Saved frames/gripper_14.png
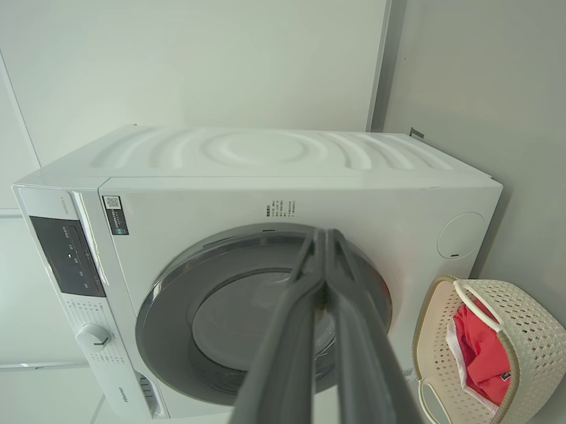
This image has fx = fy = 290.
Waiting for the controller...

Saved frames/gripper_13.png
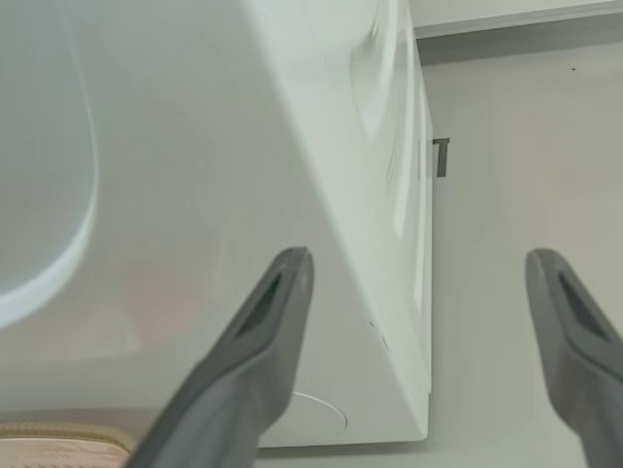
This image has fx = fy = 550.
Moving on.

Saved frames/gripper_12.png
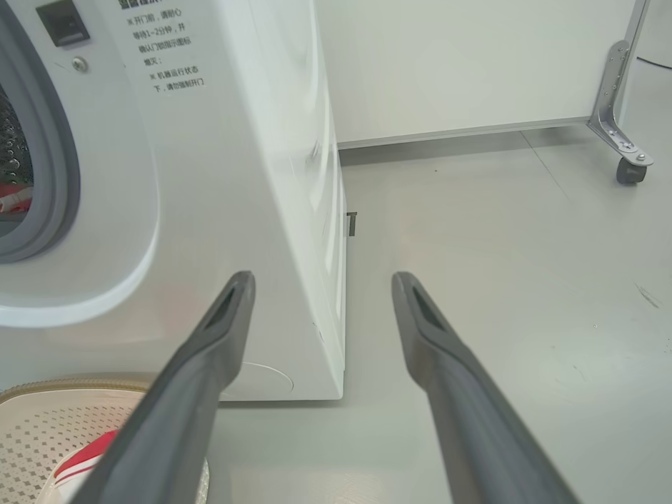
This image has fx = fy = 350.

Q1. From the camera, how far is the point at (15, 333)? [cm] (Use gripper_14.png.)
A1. 125.0

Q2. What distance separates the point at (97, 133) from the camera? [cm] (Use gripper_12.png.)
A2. 23.0

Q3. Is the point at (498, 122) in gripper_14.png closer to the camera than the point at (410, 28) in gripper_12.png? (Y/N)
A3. Y

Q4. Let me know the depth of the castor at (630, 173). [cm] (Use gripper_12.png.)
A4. 73.2

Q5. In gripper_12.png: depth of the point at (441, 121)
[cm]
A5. 85.1

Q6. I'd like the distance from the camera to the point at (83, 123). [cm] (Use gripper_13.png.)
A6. 26.6

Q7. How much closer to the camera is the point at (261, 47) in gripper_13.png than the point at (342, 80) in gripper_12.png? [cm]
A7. 58.9

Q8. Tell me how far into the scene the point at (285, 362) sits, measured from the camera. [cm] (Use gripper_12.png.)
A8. 39.0

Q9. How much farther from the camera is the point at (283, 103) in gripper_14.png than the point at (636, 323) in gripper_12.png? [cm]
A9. 51.2

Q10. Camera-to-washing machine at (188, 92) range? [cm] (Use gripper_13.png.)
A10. 22.7

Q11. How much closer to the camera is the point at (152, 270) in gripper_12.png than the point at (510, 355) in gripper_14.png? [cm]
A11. 5.7

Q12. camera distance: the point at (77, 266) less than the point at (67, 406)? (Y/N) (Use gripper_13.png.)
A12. Y

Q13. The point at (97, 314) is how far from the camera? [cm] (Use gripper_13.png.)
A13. 34.6

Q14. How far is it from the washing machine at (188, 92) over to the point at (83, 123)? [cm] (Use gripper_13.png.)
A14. 6.7

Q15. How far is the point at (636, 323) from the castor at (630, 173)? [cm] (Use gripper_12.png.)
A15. 37.7

